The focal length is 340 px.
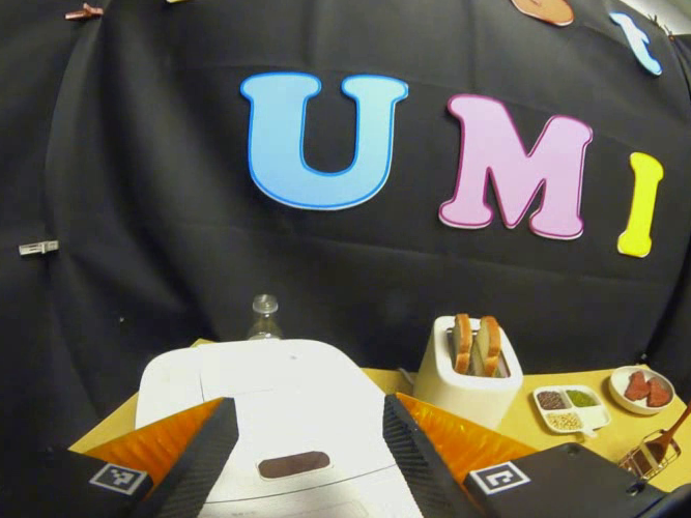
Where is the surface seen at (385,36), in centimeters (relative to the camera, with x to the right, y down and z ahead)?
(10.0, -50.7, 52.9)

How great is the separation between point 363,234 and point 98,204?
620mm

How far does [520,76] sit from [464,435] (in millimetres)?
755

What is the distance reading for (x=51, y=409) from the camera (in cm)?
53.7

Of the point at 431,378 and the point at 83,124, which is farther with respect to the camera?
the point at 83,124

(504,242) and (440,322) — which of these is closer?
(440,322)

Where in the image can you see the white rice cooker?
(277, 410)

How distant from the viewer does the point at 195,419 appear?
0.379 ft

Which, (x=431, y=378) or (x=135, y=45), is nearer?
(x=431, y=378)

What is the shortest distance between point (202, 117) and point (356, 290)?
0.53 meters

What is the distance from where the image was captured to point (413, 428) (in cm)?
11.2

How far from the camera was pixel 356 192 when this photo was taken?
2.053 ft

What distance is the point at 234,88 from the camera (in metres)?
0.57

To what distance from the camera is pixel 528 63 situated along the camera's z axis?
20.74 inches

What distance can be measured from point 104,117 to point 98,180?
0.18 metres

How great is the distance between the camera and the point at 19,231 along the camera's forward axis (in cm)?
47.7

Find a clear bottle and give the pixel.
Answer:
(264, 317)

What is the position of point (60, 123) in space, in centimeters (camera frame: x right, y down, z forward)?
(-67.8, -37.6, 51.5)

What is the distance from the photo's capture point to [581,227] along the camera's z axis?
2.045ft
